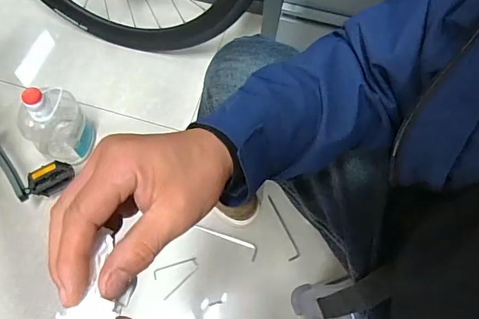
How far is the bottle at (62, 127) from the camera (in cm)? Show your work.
Edge pixels: (57, 88), (57, 161)
Physical size ~ 15.5 cm
Size in pixels = 161 - 88 = 73 px
Focal length ~ 430 px
Distance from the camera = focal length * physical size / size in pixels = 430 * 15.5 / 73 = 91.3 cm
